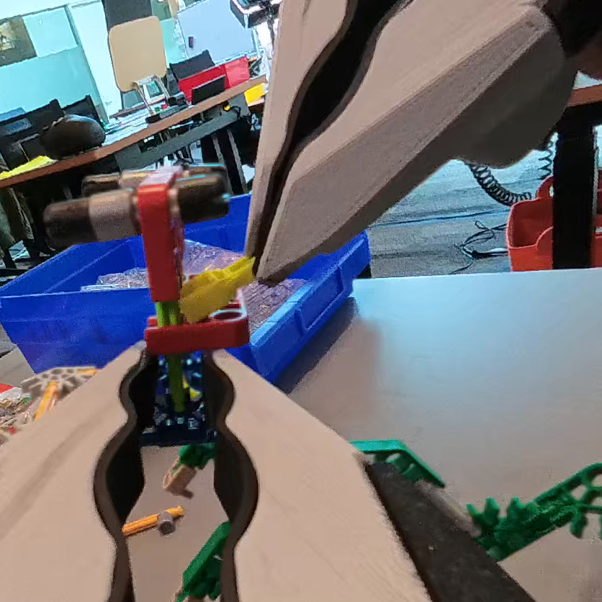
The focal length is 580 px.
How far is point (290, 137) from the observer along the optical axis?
0.128m

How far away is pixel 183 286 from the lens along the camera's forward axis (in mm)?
131

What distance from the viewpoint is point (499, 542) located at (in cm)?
24.2

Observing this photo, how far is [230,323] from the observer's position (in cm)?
13.0

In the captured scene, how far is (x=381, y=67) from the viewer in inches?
4.59

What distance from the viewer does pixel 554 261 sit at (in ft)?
5.387
